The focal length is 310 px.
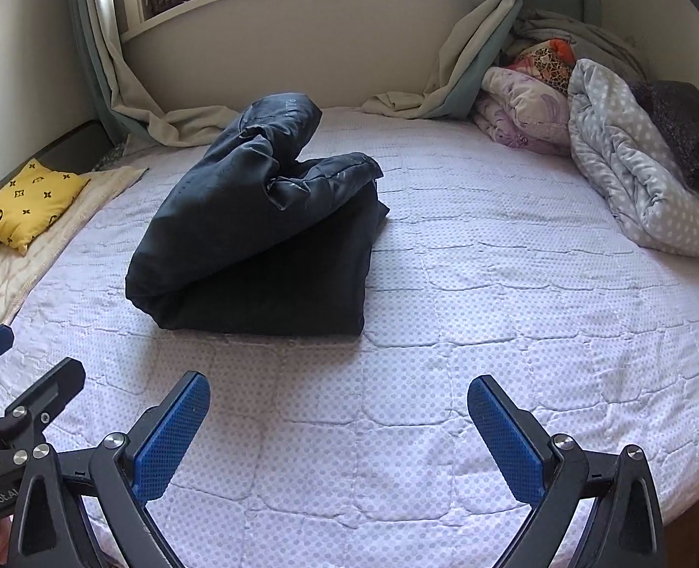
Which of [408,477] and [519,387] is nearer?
[408,477]

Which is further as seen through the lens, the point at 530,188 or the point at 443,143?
the point at 443,143

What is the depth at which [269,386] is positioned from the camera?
24.6cm

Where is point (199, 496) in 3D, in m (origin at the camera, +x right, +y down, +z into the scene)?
(-0.115, 0.165, 0.174)

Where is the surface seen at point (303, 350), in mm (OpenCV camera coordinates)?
(-41, 61, 273)

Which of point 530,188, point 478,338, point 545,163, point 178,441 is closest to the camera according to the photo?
point 178,441

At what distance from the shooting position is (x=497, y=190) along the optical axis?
45.9 cm

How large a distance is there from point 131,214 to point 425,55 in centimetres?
99.6

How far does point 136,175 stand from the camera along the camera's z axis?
0.70 meters

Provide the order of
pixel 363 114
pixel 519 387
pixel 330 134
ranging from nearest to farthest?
pixel 519 387
pixel 330 134
pixel 363 114

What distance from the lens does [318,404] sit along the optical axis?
230mm

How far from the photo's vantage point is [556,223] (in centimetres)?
38.8

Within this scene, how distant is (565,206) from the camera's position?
0.42 meters

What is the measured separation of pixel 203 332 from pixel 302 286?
5.21 inches

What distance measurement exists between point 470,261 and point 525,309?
0.302ft

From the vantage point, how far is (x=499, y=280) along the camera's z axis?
1.023ft

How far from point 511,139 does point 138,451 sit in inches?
32.00

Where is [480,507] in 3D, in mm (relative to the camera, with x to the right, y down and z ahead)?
(93, 153, 155)

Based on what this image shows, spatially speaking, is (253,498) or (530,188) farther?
(530,188)

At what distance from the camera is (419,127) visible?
28.59 inches

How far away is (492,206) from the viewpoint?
423 mm

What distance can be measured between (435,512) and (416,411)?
81 mm

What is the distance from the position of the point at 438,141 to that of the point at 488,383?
0.67 m
